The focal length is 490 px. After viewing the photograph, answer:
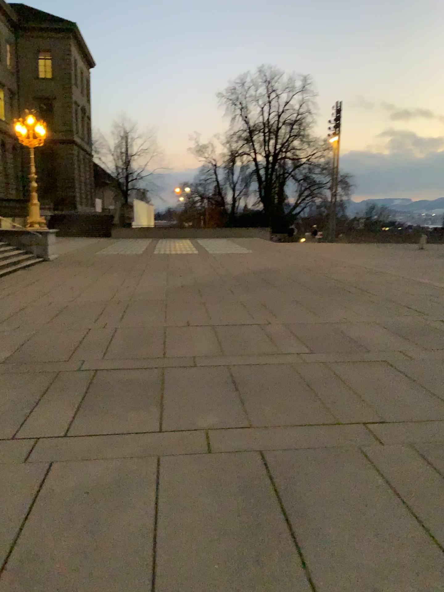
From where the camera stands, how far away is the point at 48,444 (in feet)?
12.1

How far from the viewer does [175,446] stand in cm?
368

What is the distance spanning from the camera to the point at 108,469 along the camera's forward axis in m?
3.33

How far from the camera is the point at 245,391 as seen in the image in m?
4.86

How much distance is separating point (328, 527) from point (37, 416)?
2.65m

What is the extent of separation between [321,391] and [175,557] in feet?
8.85

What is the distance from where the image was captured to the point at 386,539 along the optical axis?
2613 mm

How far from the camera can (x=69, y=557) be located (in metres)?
2.46

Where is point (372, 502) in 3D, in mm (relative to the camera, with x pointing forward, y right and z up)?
(2949, 907, -1273)

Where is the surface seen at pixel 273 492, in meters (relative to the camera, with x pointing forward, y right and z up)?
(3.06, 0.32, -1.26)

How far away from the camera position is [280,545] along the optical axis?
2545 millimetres

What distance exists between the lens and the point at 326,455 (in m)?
3.51

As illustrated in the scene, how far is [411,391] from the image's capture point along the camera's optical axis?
4.79 metres

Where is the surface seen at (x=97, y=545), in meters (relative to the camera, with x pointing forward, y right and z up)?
(2.55, -0.64, -1.33)

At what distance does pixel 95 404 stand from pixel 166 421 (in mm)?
761
